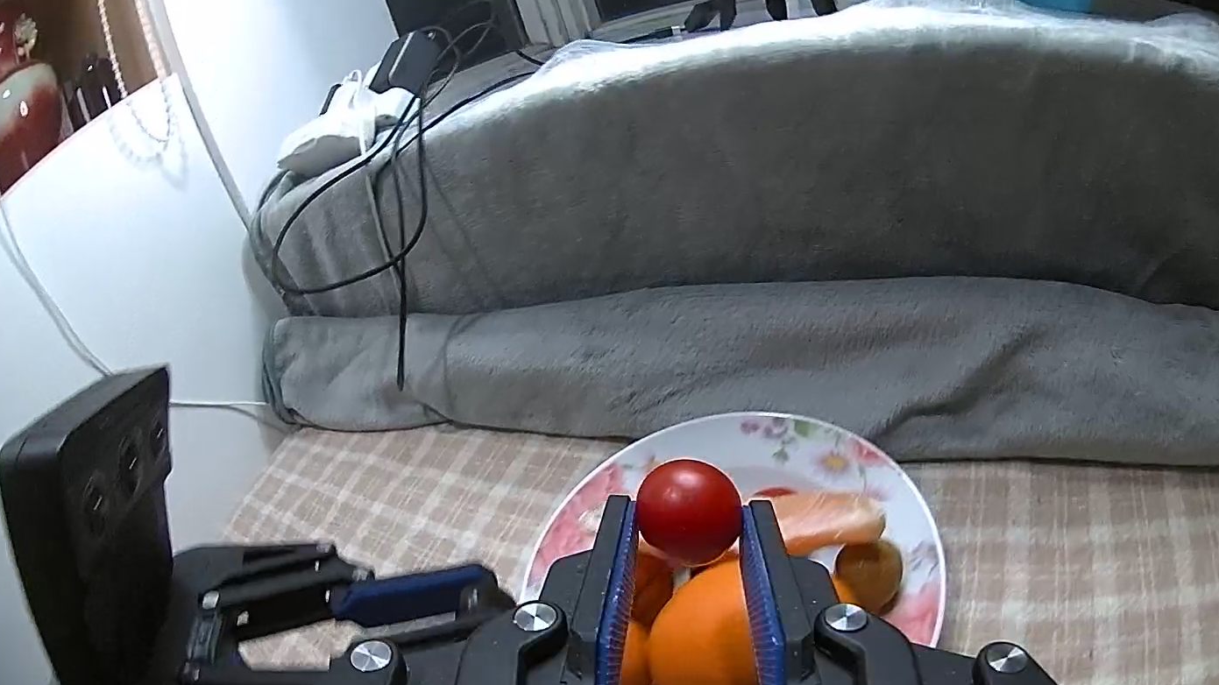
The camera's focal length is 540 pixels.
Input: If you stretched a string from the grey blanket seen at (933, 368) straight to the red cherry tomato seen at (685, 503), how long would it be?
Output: Estimated: 17.6 cm.
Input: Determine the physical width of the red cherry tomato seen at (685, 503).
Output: Around 2.4 cm, I'd say.
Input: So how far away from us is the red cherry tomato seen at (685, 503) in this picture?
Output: Roughly 11.1 cm from the viewpoint.
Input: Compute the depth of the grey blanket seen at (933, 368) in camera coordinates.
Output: The depth is 23.8 cm.
